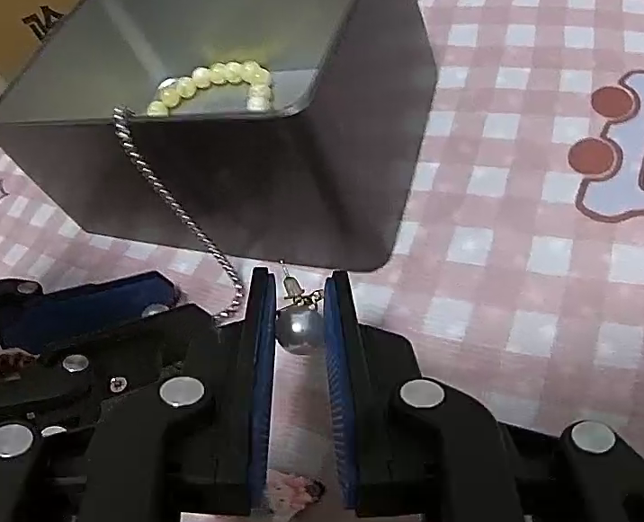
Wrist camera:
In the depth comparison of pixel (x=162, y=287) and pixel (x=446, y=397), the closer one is pixel (x=446, y=397).
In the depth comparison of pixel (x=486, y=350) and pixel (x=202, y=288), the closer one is pixel (x=486, y=350).
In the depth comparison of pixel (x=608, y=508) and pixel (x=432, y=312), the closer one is pixel (x=608, y=508).
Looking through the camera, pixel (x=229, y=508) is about 7.3 centimetres away.
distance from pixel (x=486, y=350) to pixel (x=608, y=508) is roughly 8.2 centimetres
